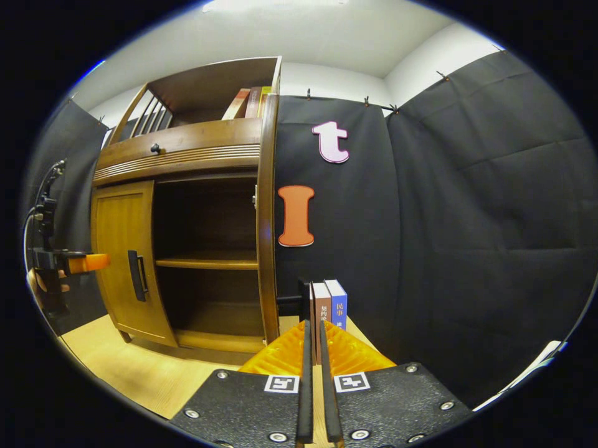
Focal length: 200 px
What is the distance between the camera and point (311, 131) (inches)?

38.1in

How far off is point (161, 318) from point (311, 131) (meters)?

1.120m

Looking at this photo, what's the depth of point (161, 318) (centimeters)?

39.0cm

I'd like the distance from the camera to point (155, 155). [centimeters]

38.3cm

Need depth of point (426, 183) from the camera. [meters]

0.784m

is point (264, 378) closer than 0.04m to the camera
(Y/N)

N

